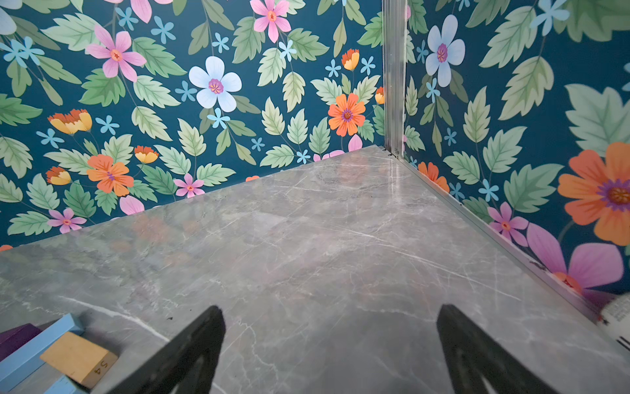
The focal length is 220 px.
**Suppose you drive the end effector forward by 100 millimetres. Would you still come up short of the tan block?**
No.

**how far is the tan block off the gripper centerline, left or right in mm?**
239 millimetres left.

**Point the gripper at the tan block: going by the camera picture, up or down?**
Down.

